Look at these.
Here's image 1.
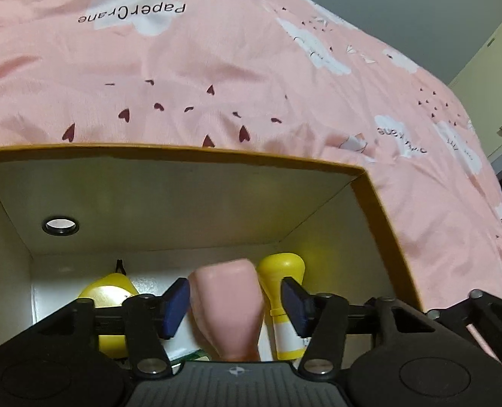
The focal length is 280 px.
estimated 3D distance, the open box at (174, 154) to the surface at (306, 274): 15.1 cm
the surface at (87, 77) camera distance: 21.3 cm
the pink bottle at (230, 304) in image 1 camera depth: 16.2 cm
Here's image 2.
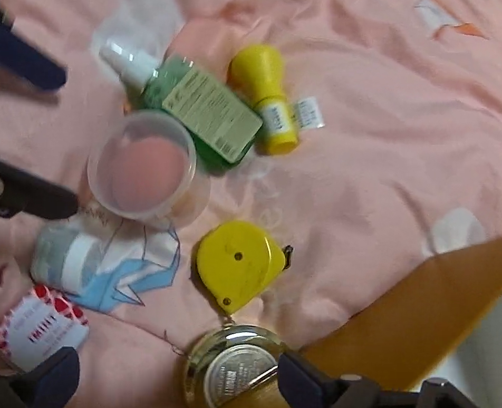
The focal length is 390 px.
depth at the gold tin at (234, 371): 22.0 cm
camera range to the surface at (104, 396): 20.4 cm
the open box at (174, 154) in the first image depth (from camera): 11.2 cm
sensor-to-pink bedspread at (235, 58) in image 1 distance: 33.2 cm
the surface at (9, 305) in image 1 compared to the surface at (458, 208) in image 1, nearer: the surface at (9, 305) in image 1
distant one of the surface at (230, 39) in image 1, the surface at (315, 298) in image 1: the surface at (230, 39) in image 1
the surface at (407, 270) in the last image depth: 27.0 cm
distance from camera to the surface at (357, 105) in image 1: 46.1 cm
